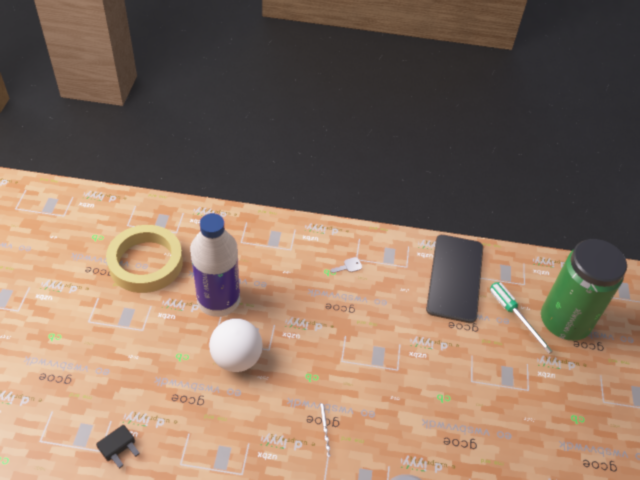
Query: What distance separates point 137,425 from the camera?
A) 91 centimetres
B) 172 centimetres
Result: A)
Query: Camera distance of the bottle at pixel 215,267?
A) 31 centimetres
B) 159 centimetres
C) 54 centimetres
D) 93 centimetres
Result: D)
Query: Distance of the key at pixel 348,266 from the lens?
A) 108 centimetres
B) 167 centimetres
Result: A)
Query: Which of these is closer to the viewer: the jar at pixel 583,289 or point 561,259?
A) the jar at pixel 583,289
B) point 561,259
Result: A)
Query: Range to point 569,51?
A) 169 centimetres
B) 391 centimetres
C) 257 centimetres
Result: C)
